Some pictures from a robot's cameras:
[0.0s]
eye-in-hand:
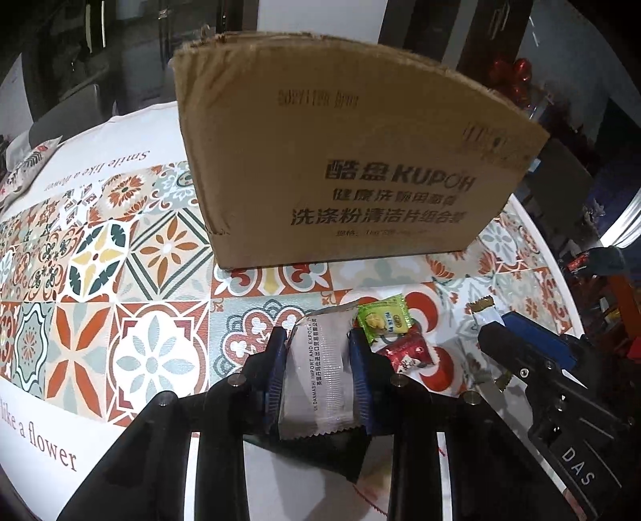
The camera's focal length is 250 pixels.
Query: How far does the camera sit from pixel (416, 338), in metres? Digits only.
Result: 0.155
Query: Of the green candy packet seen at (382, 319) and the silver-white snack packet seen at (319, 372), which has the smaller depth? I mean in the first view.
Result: silver-white snack packet
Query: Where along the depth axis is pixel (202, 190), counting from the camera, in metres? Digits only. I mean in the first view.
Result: 0.110
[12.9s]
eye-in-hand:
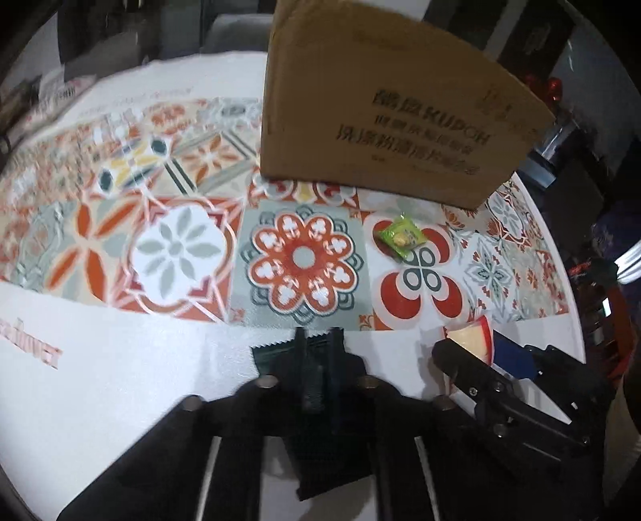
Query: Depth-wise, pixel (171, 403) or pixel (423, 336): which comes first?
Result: pixel (171, 403)
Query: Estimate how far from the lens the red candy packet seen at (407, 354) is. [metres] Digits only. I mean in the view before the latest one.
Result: 0.144
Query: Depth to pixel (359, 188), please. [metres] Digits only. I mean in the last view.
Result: 0.210
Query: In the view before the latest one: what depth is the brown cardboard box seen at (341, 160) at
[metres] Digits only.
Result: 0.110
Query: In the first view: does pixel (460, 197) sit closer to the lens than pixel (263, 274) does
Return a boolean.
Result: true
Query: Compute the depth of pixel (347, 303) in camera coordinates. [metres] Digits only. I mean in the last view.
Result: 0.159
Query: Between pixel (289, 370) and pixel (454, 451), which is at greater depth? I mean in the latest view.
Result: pixel (289, 370)
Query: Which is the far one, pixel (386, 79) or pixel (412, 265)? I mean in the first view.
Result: pixel (412, 265)
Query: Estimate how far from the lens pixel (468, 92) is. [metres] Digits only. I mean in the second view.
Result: 0.109
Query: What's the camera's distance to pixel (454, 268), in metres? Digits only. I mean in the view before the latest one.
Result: 0.214
